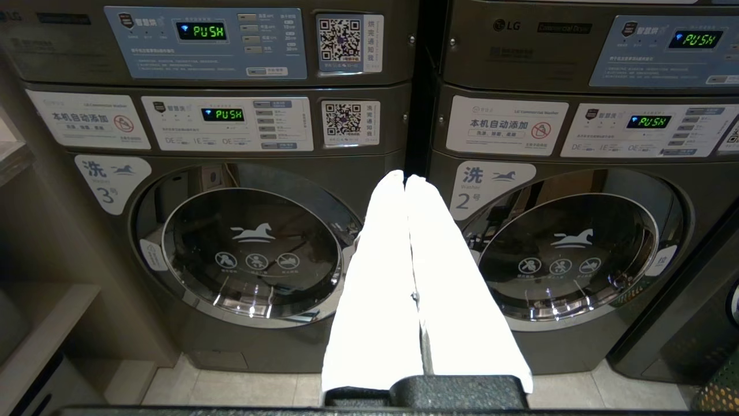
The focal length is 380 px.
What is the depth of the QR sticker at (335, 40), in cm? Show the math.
True size ≈ 6.1 cm
Opposite edges: (320, 40), (361, 40)
Size in the image = 361 - 320 = 41 px
Depth = focal length · true size / size in the image = 380 · 6.1 / 41 = 56.5 cm
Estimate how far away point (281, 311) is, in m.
1.023
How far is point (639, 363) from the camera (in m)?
1.206
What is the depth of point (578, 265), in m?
0.918
